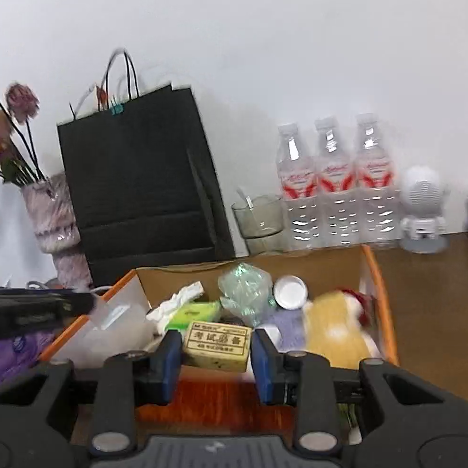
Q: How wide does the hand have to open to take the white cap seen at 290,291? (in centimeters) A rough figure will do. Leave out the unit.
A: 4
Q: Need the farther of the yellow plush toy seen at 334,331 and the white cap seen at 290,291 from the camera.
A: white cap
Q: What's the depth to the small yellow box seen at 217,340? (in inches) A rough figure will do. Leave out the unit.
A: 5
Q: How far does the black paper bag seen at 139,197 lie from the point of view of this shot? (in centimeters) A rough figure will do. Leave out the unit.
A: 57
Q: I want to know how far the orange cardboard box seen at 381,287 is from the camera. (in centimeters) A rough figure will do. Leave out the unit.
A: 31
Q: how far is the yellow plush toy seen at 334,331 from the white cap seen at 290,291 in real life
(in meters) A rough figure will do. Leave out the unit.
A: 0.16
